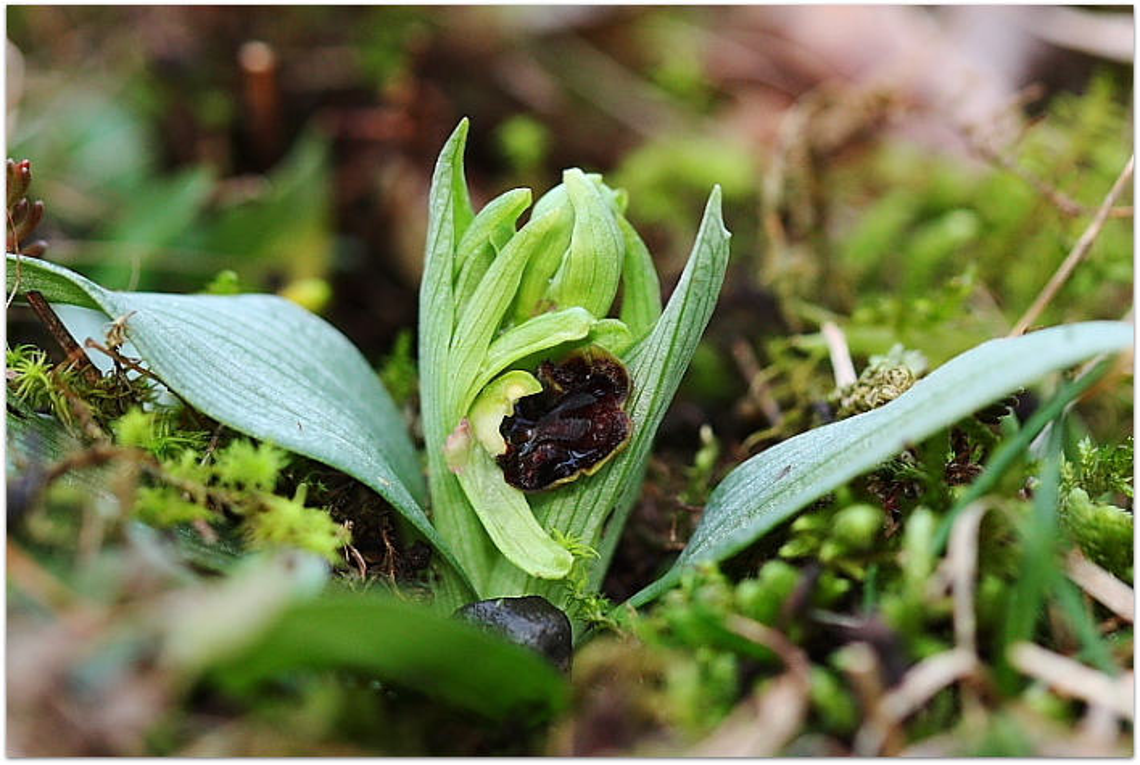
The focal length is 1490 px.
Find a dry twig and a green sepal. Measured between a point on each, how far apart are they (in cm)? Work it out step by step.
Dry twig: at (1076, 252), depth: about 15.8 cm
Green sepal: at (590, 248), depth: about 12.9 cm
Offset in the image plane: about 5.2 cm
Depth offset = 15.8 - 12.9 = 2.9 cm
Straight-line distance = sqrt(offset in the image plane^2 + depth offset^2) = sqrt(5.2^2 + 2.9^2) = 6.0 cm
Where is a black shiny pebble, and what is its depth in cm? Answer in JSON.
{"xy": [525, 625], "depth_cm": 12.0}
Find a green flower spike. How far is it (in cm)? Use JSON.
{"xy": [504, 347], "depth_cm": 12.8}
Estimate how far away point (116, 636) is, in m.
0.102
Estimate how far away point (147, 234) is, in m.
0.200
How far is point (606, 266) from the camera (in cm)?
13.0
